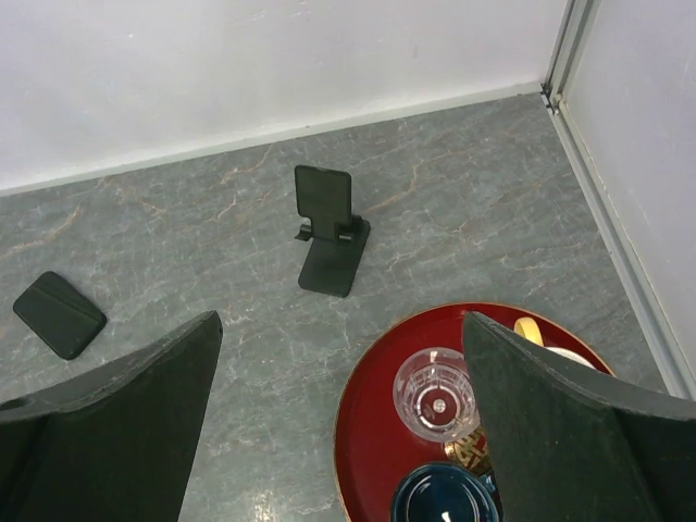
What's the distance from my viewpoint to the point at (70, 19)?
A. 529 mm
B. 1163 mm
A
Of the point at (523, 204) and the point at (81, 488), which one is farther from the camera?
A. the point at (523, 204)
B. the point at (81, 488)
A
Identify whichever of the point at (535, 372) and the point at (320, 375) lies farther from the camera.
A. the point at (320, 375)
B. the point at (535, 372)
A
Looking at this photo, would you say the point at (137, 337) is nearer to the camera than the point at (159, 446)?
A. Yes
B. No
B
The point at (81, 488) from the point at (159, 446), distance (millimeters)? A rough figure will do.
30 mm
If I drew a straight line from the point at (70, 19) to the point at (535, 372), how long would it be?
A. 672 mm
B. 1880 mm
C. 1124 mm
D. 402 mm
A
